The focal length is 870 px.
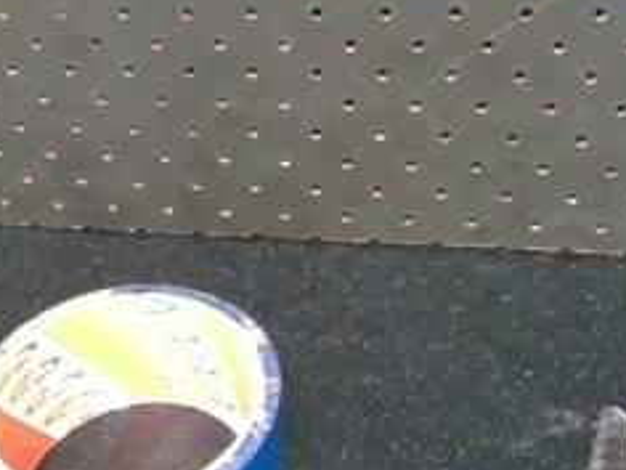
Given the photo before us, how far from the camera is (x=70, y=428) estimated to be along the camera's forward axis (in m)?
0.30

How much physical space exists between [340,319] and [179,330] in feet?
0.28

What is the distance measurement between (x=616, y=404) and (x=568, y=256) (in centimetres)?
8.3

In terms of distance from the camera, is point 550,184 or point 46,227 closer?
point 550,184

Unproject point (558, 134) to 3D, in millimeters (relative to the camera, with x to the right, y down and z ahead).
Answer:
(95, -40, 355)

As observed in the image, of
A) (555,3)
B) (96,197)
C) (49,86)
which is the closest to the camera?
(555,3)

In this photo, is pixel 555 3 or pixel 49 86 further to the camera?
pixel 49 86

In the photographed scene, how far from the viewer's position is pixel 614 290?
0.36 meters

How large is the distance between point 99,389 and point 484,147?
0.18 m

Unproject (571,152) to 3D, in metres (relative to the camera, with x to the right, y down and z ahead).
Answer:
(0.100, -0.033, 0.359)

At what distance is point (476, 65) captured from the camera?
13.47 inches

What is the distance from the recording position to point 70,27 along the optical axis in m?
0.34

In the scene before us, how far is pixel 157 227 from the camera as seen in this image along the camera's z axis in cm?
38.9

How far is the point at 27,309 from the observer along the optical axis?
34.8cm

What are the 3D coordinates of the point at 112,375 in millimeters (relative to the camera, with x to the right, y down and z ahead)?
(-68, 48, 294)

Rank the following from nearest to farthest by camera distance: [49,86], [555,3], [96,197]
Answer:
[555,3] < [49,86] < [96,197]

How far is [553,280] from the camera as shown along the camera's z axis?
1.210 feet

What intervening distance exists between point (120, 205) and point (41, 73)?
7.0cm

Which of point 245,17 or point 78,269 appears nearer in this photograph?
point 245,17

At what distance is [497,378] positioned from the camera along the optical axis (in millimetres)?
324

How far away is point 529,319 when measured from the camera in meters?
0.35

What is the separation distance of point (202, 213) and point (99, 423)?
11.6 centimetres

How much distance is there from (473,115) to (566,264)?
7.5 cm
